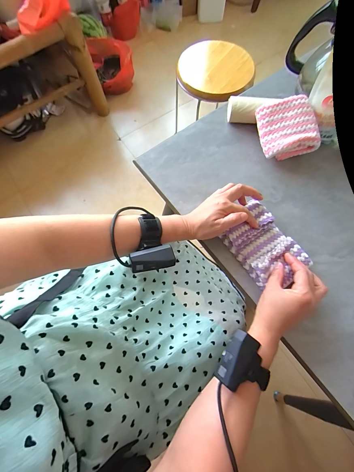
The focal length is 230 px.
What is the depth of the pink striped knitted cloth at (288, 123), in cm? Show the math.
Edges: (258, 136), (316, 119)
Physical span ≈ 12.3 cm
Apparent span = √((316 - 258)² + (136 - 119)²) = 60 px
Distance = focal length × physical span / apparent span = 230 × 12.3 / 60 = 47.1 cm
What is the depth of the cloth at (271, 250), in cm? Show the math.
Edges: (250, 199), (309, 267)
Physical span ≈ 16.2 cm
Apparent span = √((309 - 250)² + (267 - 199)²) = 90 px
Distance = focal length × physical span / apparent span = 230 × 16.2 / 90 = 41.4 cm
